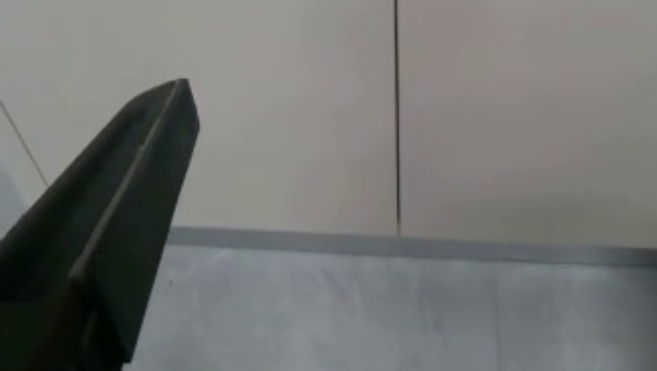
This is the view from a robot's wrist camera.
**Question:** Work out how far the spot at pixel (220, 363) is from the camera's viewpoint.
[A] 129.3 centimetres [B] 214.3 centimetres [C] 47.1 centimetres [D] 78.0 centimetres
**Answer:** D

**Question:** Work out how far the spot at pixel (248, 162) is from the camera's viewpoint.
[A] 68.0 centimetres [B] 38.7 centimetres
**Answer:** A

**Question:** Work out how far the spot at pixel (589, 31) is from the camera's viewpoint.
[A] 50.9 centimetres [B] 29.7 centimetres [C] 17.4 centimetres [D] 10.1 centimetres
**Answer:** A

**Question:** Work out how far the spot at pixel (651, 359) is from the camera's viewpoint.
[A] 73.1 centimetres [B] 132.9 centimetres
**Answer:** A

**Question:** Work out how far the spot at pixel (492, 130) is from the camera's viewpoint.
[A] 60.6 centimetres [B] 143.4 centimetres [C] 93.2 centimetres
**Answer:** A

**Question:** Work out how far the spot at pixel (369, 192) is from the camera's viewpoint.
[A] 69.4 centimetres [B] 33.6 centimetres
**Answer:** A

